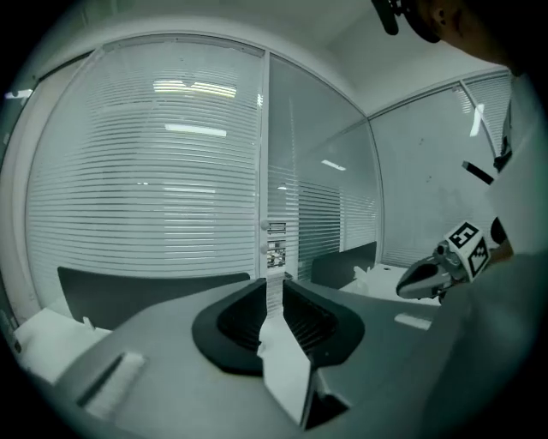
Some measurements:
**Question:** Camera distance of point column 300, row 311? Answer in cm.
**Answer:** 7.7 cm

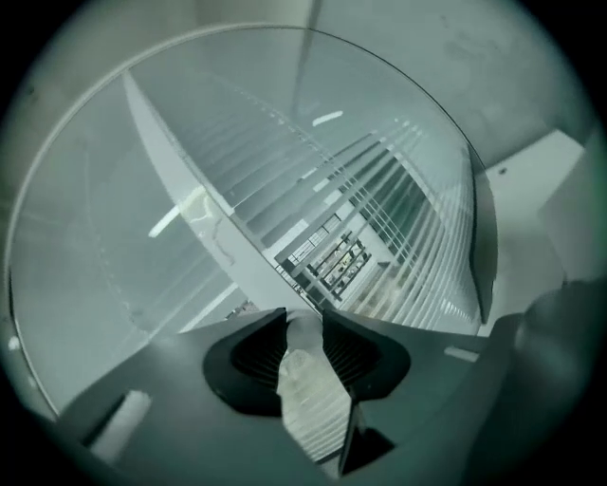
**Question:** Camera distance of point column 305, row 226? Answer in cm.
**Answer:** 17.0 cm

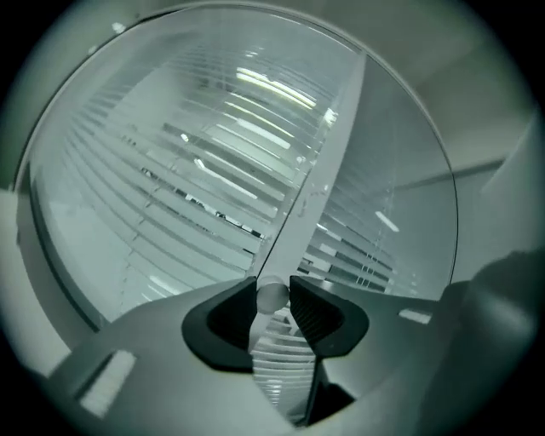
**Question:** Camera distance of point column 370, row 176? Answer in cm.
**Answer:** 20.9 cm

